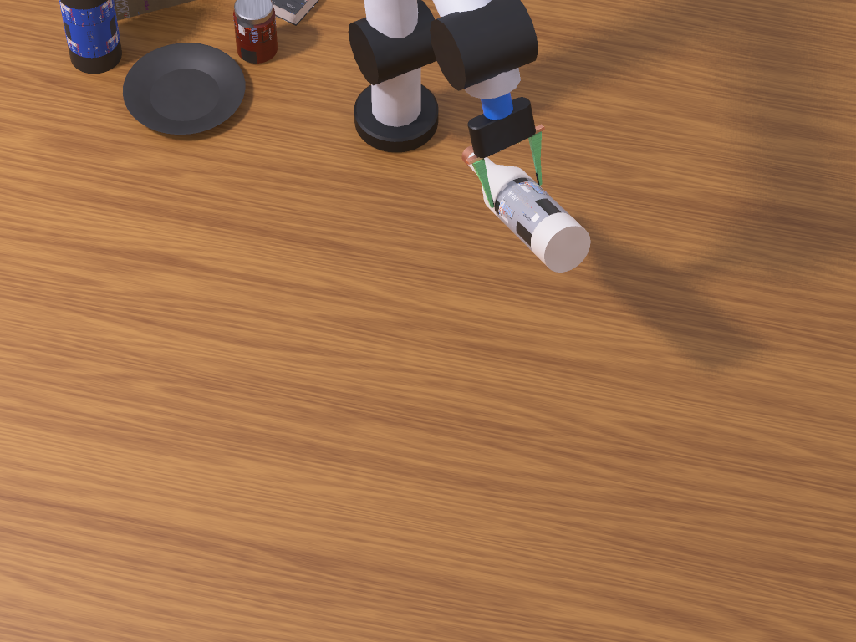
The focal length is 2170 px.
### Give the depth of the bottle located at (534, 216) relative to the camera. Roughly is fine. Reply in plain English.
It's roughly 3.1m from the lens.

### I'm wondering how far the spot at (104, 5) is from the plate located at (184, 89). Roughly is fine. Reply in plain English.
Around 0.2m, point to point.

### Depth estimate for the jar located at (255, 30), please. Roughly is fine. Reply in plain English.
Roughly 3.6m from the viewpoint.

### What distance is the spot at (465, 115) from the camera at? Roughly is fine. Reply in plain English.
Approximately 3.6m.

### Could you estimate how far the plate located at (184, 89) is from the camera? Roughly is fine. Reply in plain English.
The depth is 3.6m.

